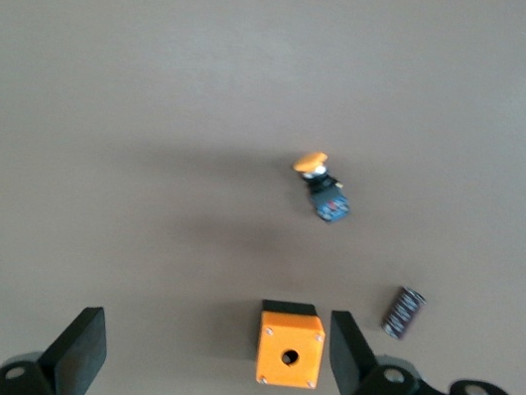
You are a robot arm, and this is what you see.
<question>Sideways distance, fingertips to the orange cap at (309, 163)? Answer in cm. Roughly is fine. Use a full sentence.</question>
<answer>To be in line with the orange cap at (309, 163), the fingertips should slide 9 cm right.</answer>
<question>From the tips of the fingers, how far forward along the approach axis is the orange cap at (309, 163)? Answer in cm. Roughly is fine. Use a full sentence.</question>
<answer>For the fingertips to be even with the orange cap at (309, 163), the arm must advance 29 cm.</answer>
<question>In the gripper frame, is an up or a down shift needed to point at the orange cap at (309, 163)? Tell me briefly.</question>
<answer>Move up.</answer>
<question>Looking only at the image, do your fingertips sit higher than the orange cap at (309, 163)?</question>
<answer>No.</answer>
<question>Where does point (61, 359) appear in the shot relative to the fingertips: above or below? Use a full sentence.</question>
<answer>In the shot, point (61, 359) is below the fingertips.</answer>
